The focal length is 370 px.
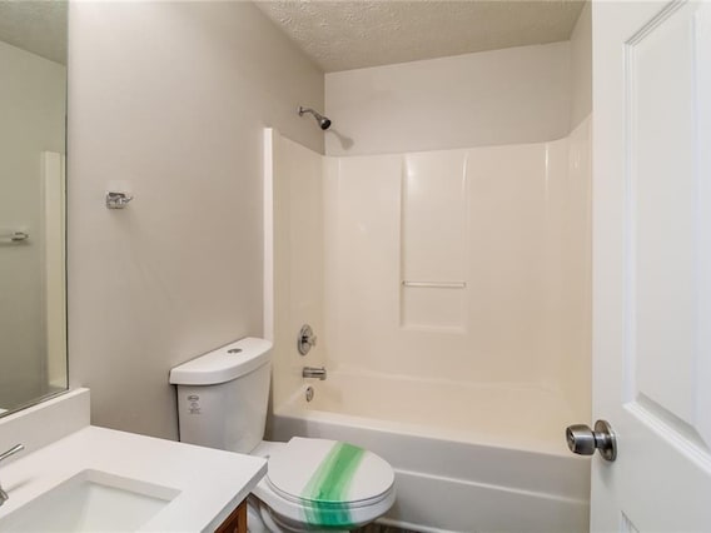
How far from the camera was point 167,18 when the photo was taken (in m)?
1.26

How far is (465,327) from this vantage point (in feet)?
7.26

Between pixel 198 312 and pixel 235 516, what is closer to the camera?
pixel 235 516

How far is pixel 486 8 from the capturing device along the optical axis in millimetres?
1742

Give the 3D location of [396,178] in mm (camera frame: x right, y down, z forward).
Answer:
(259, -552, 2298)

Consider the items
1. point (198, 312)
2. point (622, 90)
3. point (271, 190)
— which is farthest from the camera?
point (271, 190)

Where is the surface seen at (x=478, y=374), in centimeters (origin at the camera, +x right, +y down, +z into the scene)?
(74, 65, 218)

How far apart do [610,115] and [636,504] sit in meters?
0.63

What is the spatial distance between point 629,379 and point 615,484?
0.60 feet

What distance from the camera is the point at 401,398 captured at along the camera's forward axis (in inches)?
88.3

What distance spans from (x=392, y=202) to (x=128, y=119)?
1.49m

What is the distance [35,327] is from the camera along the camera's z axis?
922 millimetres

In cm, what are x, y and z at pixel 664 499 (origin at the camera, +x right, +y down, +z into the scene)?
(41, 31, 47)

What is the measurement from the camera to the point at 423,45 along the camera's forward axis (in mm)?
2110

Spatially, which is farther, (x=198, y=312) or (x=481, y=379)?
(x=481, y=379)

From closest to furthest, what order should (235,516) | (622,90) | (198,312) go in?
(622,90), (235,516), (198,312)

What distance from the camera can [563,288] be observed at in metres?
1.96

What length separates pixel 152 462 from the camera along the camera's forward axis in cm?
79

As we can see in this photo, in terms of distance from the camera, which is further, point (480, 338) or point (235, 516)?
point (480, 338)

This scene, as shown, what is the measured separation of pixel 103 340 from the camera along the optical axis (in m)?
1.06

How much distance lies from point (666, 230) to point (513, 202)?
1.72 metres

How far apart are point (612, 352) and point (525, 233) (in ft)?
5.27

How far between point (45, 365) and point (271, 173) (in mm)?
1150
